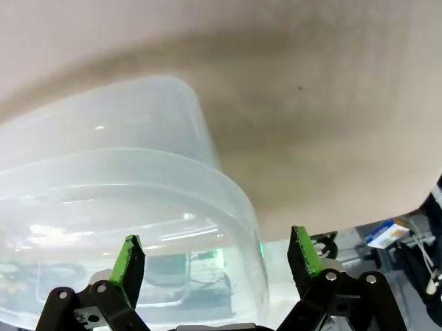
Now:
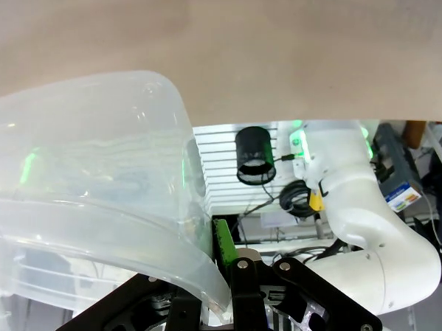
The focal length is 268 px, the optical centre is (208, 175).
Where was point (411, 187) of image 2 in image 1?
[395, 223]
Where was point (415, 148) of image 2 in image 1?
hidden
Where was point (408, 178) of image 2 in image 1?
hidden
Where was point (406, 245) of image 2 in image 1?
out of view
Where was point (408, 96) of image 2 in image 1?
[330, 211]
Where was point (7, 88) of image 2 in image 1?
out of view
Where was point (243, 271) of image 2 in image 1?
on the gripper
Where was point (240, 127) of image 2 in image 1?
hidden
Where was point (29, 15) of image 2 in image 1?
out of view
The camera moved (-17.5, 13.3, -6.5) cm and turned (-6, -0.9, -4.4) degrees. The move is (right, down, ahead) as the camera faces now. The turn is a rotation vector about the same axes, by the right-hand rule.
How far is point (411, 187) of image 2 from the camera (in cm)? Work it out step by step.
In image 1: (395, 223)
Lens distortion: too large to triangulate
Estimated depth ~ 118.4 cm
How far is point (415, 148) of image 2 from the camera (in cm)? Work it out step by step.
In image 1: hidden, so can't triangulate
Estimated depth ~ 140.8 cm
